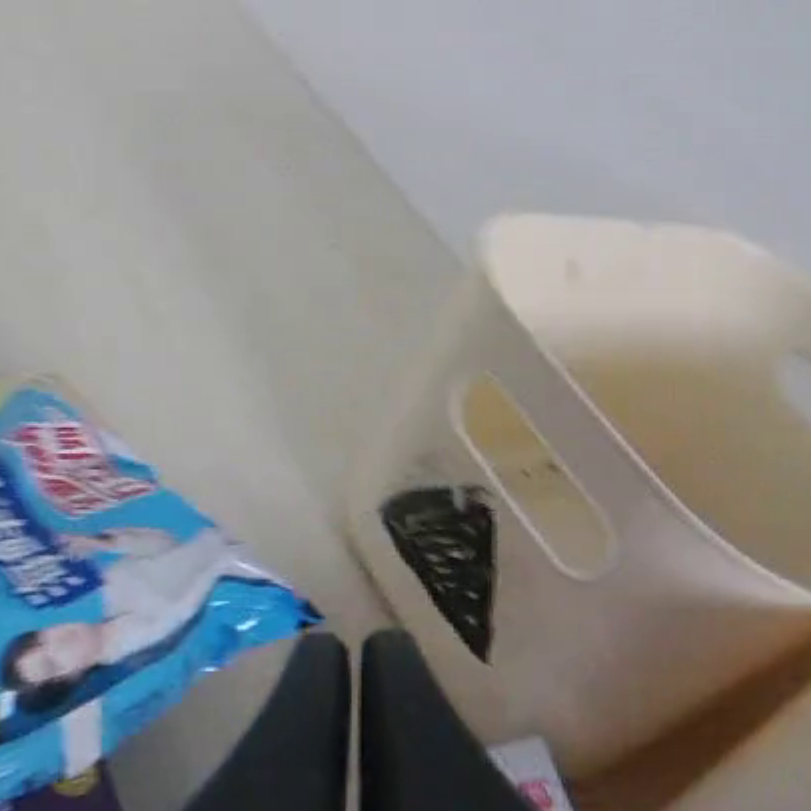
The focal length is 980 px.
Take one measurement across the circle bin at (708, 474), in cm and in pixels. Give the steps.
Physical span: about 18.2 cm
Edges: (516, 216), (762, 666)
Apparent span = sqrt((762 - 516)^2 + (666 - 216)^2) = 513 px
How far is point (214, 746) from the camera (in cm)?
33.3
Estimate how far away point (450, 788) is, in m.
0.08
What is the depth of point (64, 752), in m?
0.25
